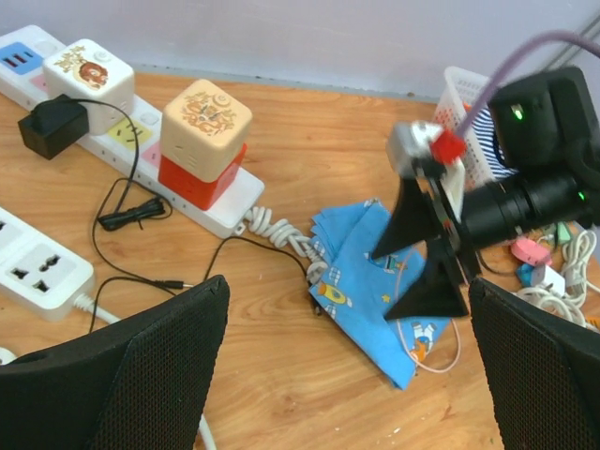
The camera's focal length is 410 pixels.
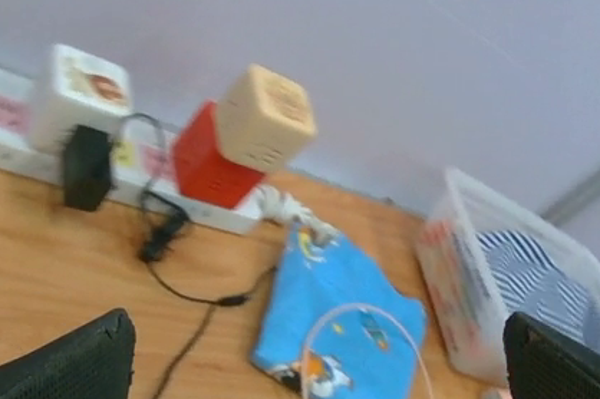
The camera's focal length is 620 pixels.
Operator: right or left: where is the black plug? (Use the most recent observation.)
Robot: left
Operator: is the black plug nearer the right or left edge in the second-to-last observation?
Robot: left
